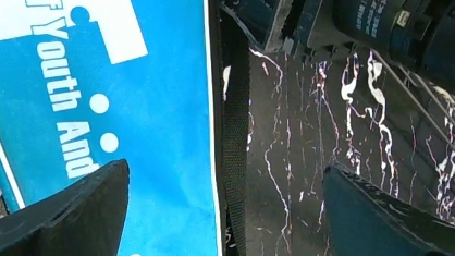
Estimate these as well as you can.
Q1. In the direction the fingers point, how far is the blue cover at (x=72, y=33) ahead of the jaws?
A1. 0.113 metres

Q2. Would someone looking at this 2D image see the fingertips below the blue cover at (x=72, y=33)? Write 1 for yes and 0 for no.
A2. 1

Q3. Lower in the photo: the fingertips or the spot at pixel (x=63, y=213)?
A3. the spot at pixel (x=63, y=213)

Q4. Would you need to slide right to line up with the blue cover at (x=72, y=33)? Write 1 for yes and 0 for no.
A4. 0

